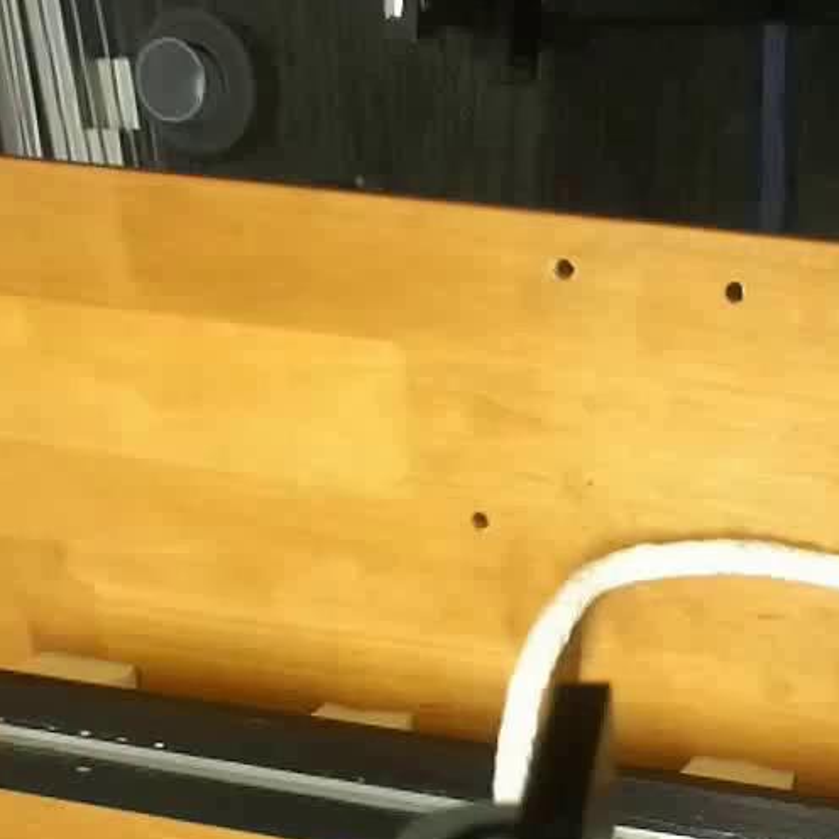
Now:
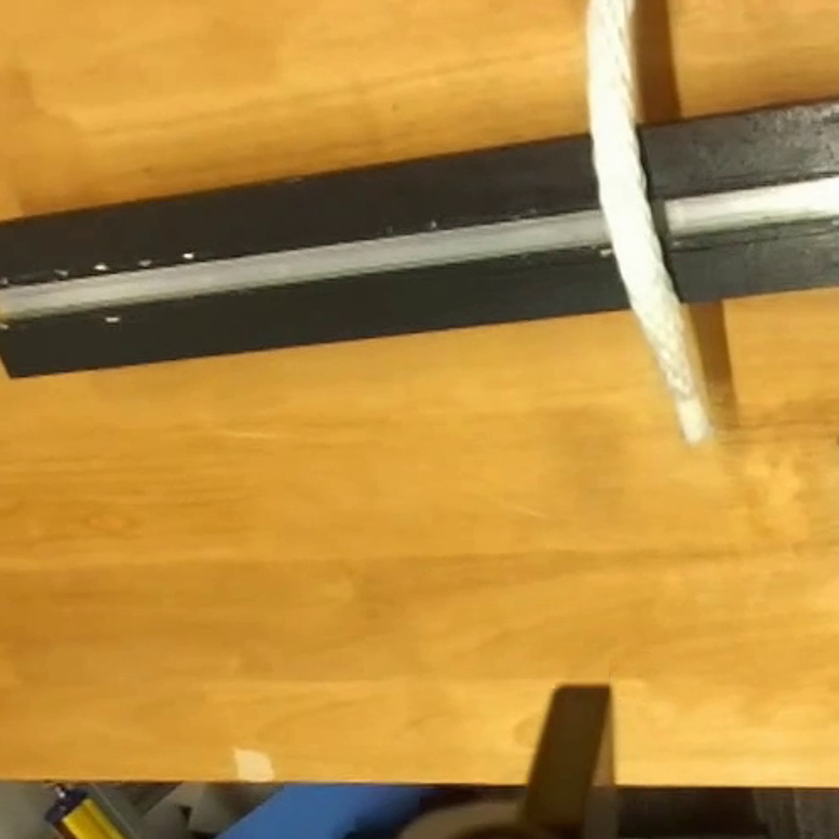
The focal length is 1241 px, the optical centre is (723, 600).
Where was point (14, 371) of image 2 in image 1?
out of view
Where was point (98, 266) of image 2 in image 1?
[83, 731]
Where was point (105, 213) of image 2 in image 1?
[100, 698]
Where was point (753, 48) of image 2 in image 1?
[640, 693]
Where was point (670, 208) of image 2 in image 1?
hidden
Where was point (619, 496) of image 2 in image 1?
out of view
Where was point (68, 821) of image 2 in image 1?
out of view
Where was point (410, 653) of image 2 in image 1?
out of view
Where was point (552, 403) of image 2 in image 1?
out of view
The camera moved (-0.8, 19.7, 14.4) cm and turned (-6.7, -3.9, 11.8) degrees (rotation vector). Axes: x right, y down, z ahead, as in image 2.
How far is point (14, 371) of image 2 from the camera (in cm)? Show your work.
In image 1: out of view, so can't triangulate
Depth by eye: about 56.8 cm
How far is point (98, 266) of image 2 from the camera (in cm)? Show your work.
In image 1: (83, 731)
Lens distortion: small
Without the rotation = (83, 731) rotated by (6.7, 3.9, -11.8) degrees = (216, 699)
Parallax in y = 699 - 266 = 433 px
Pixels from centre = 699 - 600 = 99 px
Depth = (focal length * move down - pixels from centre * move ahead) / parallax = (1241 * 19.7 - 99 * 14.4) / 433 = (24447.7 - 1425.6) / 433 = 23022.1 / 433 = 53.2 cm
